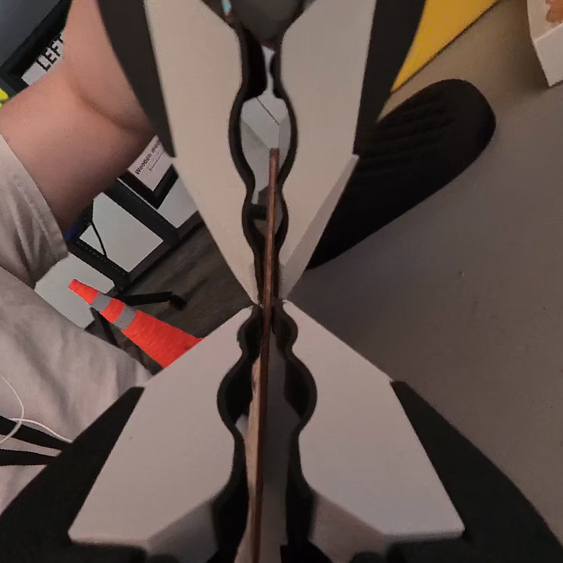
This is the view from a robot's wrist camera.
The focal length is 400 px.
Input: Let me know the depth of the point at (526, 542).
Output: 5.8 centimetres, roughly.
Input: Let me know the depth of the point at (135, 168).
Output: 81.5 centimetres, roughly.
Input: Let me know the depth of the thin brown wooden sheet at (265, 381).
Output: 14.1 centimetres, roughly.
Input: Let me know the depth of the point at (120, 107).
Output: 34.2 centimetres, roughly.
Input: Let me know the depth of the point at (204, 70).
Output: 13.0 centimetres, roughly.
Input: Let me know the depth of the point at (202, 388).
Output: 9.1 centimetres, roughly.
